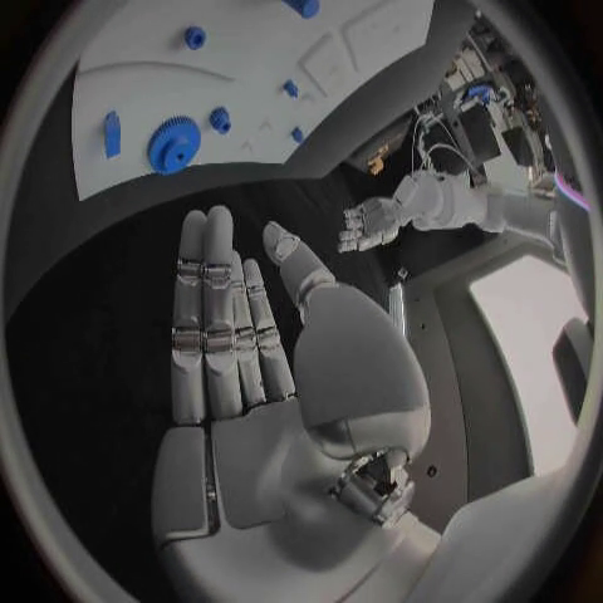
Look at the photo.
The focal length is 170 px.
The gear @ [171, 143] appears at a camera distance of twelve centimetres.
In this image, the depth of the point at [221, 175] is roughly twenty-six centimetres.
From the camera's viewpoint, the closer of the point at [244, 238] and the point at [359, 268] is the point at [244, 238].
